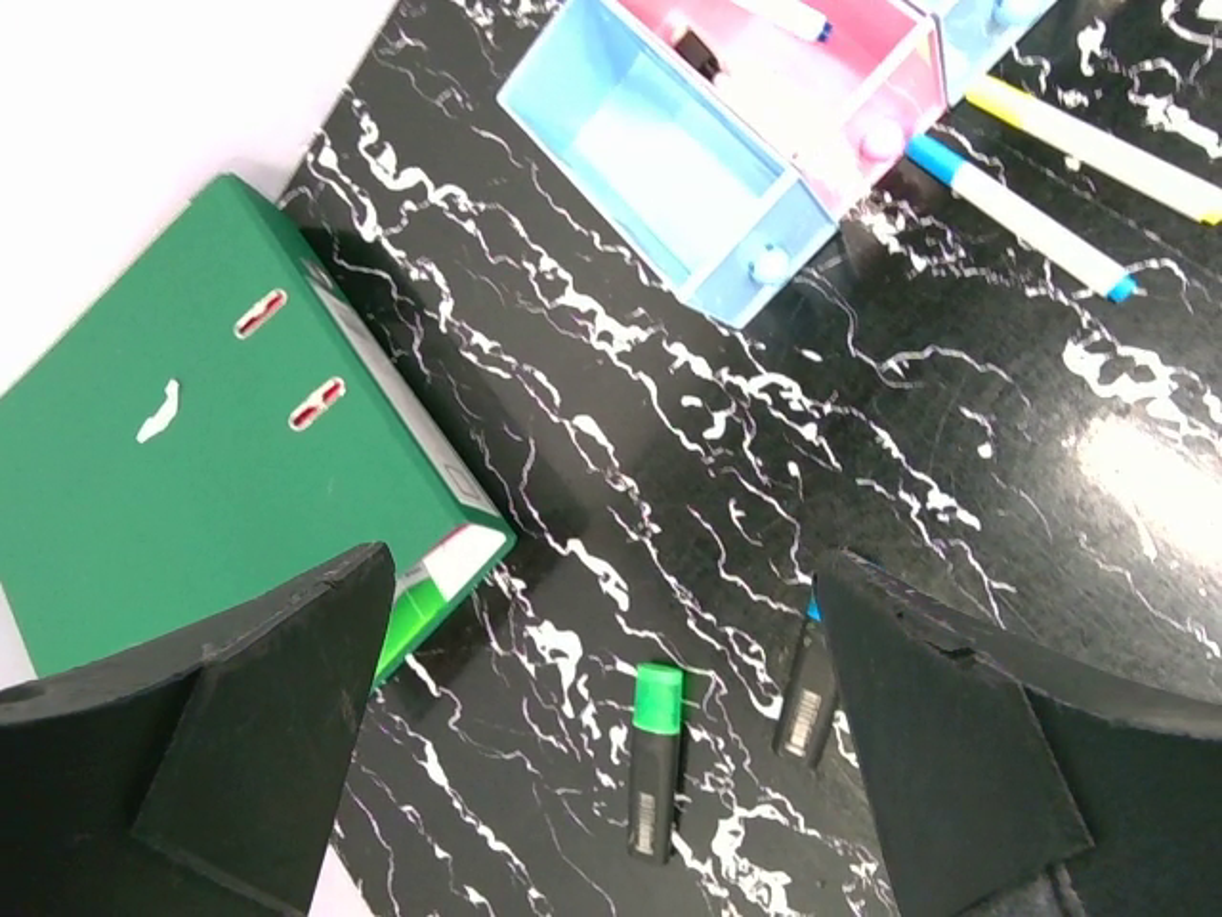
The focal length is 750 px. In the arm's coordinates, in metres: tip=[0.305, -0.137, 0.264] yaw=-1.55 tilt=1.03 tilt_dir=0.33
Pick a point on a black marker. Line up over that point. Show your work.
Black marker: at (808, 711)
Going straight down, the gripper lands at: (835, 546)
Error right in the picture ≈ -0.012 m
Error up in the picture ≈ -0.081 m
Picture right, in the arm's axes = (cos(yaw), sin(yaw)) = (cos(-1.55), sin(-1.55)) = (0.021, -1.000)
Picture up, in the arm's axes = (-sin(yaw), cos(yaw)) = (1.000, 0.021)
Move = error right × picture right + error up × picture up = -0.012 × (0.021, -1.000) + (-0.081) × (1.000, 0.021) = (-0.081, 0.010) m
New position = tip + move = (0.305, -0.137) + (-0.081, 0.010) = (0.224, -0.127) m
Distance to move = √((-0.081)² + 0.010²) = 0.082 m
Already lined up (within 0.02 m)? 0.082 ≥ 0.02, so no
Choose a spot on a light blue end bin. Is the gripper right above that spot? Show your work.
Light blue end bin: at (718, 214)
Going straight down, the gripper lands at: (835, 546)
Error right in the picture ≈ -0.059 m
Error up in the picture ≈ 0.180 m
Picture right, in the arm's axes = (cos(yaw), sin(yaw)) = (cos(-1.55), sin(-1.55)) = (0.021, -1.000)
Picture up, in the arm's axes = (-sin(yaw), cos(yaw)) = (1.000, 0.021)
Move = error right × picture right + error up × picture up = -0.059 × (0.021, -1.000) + 0.180 × (1.000, 0.021) = (0.179, 0.063) m
New position = tip + move = (0.305, -0.137) + (0.179, 0.063) = (0.484, -0.074) m
Distance to move = √(0.179² + 0.063²) = 0.190 m
Lined up (within 0.02 m)? 0.190 ≥ 0.02, so no
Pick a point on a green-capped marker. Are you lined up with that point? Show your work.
Green-capped marker: at (659, 682)
Going straight down, the gripper lands at: (835, 546)
Error right in the picture ≈ -0.091 m
Error up in the picture ≈ -0.074 m
Picture right, in the arm's axes = (cos(yaw), sin(yaw)) = (cos(-1.55), sin(-1.55)) = (0.021, -1.000)
Picture up, in the arm's axes = (-sin(yaw), cos(yaw)) = (1.000, 0.021)
Move = error right × picture right + error up × picture up = -0.091 × (0.021, -1.000) + (-0.074) × (1.000, 0.021) = (-0.076, 0.089) m
New position = tip + move = (0.305, -0.137) + (-0.076, 0.089) = (0.229, -0.048) m
Distance to move = √((-0.076)² + 0.089²) = 0.117 m
Lined up (within 0.02 m)? 0.117 ≥ 0.02, so no
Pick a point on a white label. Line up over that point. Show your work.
White label: at (396, 390)
Going straight down, the gripper lands at: (835, 546)
Error right in the picture ≈ -0.252 m
Error up in the picture ≈ 0.089 m
Picture right, in the arm's axes = (cos(yaw), sin(yaw)) = (cos(-1.55), sin(-1.55)) = (0.021, -1.000)
Picture up, in the arm's axes = (-sin(yaw), cos(yaw)) = (1.000, 0.021)
Move = error right × picture right + error up × picture up = -0.252 × (0.021, -1.000) + 0.089 × (1.000, 0.021) = (0.084, 0.254) m
New position = tip + move = (0.305, -0.137) + (0.084, 0.254) = (0.389, 0.117) m
Distance to move = √(0.084² + 0.254²) = 0.268 m
Already lined up (within 0.02 m)? 0.268 ≥ 0.02, so no
